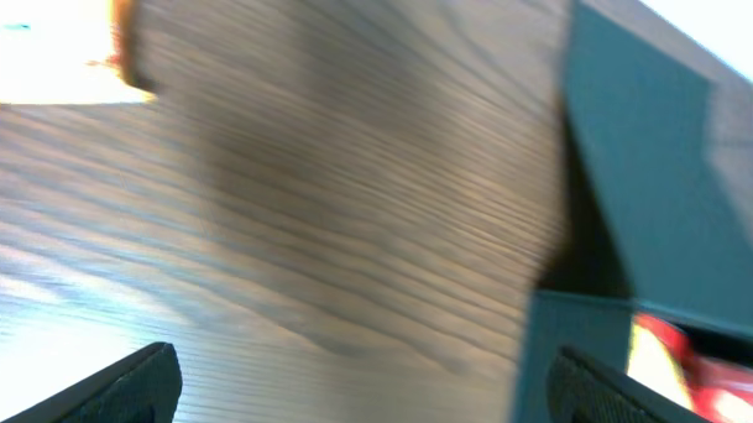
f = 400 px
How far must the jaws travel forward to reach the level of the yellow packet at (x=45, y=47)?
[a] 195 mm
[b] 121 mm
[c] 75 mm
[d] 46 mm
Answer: [b]
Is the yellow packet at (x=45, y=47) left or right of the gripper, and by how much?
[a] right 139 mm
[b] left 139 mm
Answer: [b]
